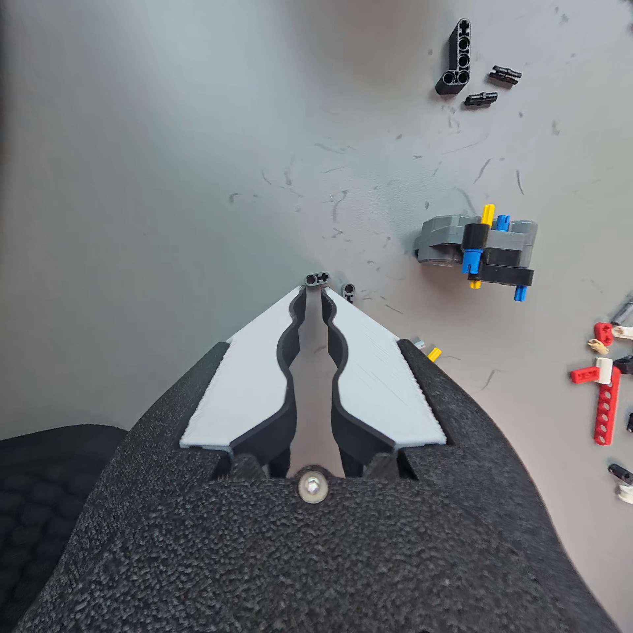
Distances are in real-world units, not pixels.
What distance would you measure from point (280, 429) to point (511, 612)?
0.05m

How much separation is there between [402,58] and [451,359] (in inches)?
7.02

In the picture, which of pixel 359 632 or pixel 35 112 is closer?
pixel 359 632

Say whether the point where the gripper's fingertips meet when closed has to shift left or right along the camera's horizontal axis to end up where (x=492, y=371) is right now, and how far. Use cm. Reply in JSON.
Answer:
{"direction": "right", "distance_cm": 11.7}

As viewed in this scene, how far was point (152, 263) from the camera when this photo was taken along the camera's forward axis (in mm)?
156

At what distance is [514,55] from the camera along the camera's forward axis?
0.15 m

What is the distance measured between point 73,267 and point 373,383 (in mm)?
180

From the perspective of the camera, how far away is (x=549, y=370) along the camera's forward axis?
0.18m

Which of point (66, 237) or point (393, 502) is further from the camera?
point (66, 237)

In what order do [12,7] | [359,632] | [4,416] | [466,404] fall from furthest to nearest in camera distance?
1. [4,416]
2. [12,7]
3. [466,404]
4. [359,632]

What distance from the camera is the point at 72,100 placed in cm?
14.1

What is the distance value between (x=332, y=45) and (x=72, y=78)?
0.458 ft

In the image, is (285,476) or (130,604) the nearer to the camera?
(130,604)

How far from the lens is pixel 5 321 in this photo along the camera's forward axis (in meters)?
0.15

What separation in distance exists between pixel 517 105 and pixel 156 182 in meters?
0.21

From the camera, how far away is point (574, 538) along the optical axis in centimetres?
19.7

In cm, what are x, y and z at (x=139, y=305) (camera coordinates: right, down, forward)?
(-10.5, -0.7, 15.8)

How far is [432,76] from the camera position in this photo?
0.15m

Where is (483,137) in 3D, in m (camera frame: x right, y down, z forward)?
(0.098, -0.105, 0.156)

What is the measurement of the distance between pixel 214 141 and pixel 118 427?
0.18 metres

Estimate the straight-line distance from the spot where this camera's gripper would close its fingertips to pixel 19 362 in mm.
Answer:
183

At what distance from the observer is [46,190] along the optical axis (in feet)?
0.48

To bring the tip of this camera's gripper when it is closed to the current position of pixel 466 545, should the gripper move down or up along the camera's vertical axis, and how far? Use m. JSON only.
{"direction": "down", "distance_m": 0.053}

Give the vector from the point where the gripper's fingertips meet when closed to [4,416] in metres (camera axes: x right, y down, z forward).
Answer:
(-0.191, 0.076, 0.010)

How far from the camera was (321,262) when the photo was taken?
0.16m

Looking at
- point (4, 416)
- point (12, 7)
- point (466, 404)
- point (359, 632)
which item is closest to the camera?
point (359, 632)

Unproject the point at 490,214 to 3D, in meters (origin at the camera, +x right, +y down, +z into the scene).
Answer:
(0.082, -0.048, 0.125)
